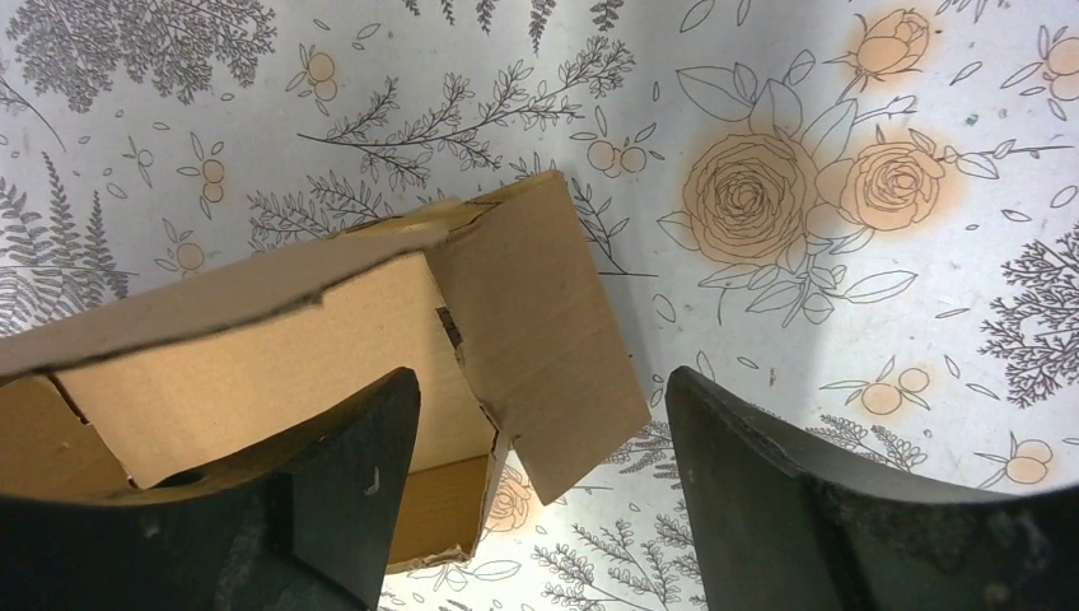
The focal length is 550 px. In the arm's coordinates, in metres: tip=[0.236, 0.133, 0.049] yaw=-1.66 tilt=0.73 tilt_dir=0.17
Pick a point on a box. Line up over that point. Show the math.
Box: at (451, 292)
Going straight down, the gripper lands at: (549, 369)
Error right in the picture: about -0.021 m
Error up in the picture: about 0.024 m
Picture right, in the arm's axes = (cos(yaw), sin(yaw)) = (cos(-1.66), sin(-1.66)) = (-0.089, -0.996)
Picture up, in the arm's axes = (-sin(yaw), cos(yaw)) = (0.996, -0.089)
Move = error right * picture right + error up * picture up = -0.021 * (-0.089, -0.996) + 0.024 * (0.996, -0.089) = (0.026, 0.019) m
Target = tip + move = (0.236, 0.133) + (0.026, 0.019) = (0.262, 0.152) m
Length of the move = sqrt(0.026^2 + 0.019^2) = 0.032 m
Lined up already (within 0.02 m)? 0.032 >= 0.02, so no
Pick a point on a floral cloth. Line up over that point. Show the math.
Floral cloth: at (811, 149)
Going straight down, the gripper lands at: (549, 369)
Error right in the picture: about 0.073 m
Error up in the picture: about 0.063 m
Picture right, in the arm's axes = (cos(yaw), sin(yaw)) = (cos(-1.66), sin(-1.66)) = (-0.089, -0.996)
Picture up, in the arm's axes = (-sin(yaw), cos(yaw)) = (0.996, -0.089)
Move = error right * picture right + error up * picture up = 0.073 * (-0.089, -0.996) + 0.063 * (0.996, -0.089) = (0.056, -0.078) m
Target = tip + move = (0.236, 0.133) + (0.056, -0.078) = (0.292, 0.055) m
Length of the move = sqrt(0.056^2 + (-0.078)^2) = 0.096 m
Lined up already (within 0.02 m)? 0.096 >= 0.02, so no
